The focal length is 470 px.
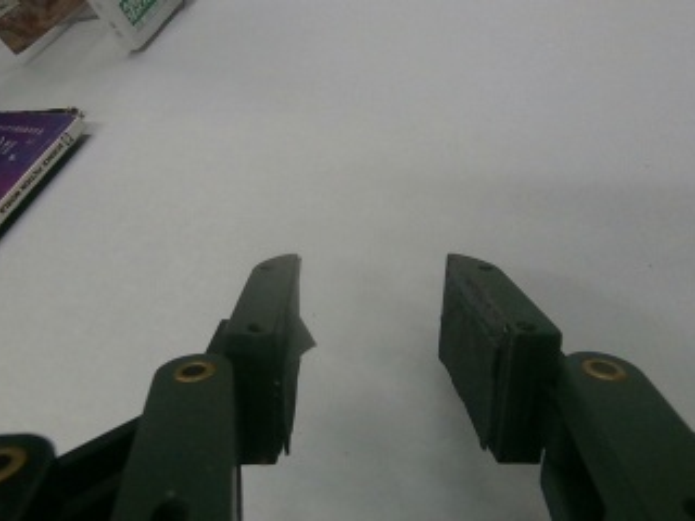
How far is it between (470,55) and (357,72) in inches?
1.87

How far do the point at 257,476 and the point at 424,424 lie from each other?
45 millimetres

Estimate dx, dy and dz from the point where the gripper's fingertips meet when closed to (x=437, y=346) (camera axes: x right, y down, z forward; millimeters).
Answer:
(19, 16, 11)

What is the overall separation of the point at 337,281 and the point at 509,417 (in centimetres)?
7.9

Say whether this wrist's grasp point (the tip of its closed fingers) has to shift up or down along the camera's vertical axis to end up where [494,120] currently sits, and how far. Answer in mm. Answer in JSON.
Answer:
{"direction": "up", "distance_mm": 54}

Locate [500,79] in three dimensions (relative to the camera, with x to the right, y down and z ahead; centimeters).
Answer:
(5.5, -6.6, 17.3)

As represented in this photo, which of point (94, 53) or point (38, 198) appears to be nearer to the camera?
point (38, 198)

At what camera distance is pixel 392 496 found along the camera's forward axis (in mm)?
108

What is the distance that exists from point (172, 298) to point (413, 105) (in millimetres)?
114

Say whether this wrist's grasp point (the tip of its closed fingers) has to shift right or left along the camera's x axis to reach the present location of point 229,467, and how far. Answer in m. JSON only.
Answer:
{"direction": "left", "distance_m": 0.017}

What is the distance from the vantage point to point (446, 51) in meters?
0.192

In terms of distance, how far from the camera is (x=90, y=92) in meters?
0.285

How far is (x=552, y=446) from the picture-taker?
71 mm

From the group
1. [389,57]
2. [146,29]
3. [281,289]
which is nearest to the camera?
[281,289]

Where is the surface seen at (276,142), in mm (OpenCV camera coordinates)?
(-29, -49, 195)

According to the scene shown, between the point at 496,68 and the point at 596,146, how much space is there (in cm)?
5.4

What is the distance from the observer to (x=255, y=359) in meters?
0.072

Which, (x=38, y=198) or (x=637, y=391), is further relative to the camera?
(x=38, y=198)

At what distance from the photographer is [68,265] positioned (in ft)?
0.637

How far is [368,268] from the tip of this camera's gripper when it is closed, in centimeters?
3.2

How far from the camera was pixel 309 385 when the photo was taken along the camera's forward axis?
0.424 ft

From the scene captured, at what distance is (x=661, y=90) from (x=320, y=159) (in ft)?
0.368

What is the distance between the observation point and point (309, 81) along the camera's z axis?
0.696 ft

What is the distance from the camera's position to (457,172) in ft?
0.508

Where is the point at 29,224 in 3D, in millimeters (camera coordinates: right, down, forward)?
(-155, -17, 223)

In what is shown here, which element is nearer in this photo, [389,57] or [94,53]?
[389,57]

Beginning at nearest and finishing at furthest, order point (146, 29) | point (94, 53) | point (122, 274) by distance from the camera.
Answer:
point (122, 274)
point (146, 29)
point (94, 53)
